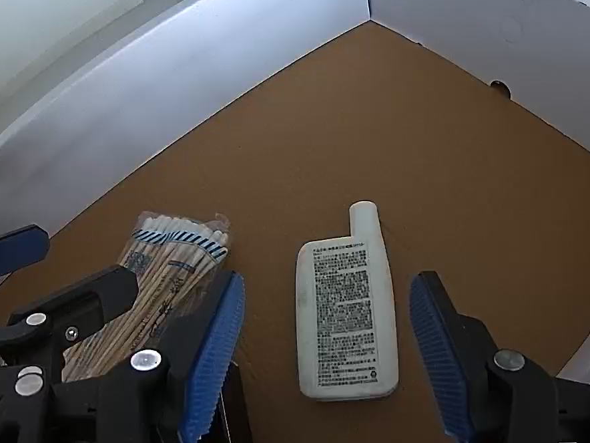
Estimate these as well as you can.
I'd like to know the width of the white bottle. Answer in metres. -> around 0.047 m
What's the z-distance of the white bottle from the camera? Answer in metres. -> around 0.184 m
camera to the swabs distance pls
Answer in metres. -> around 0.197 m
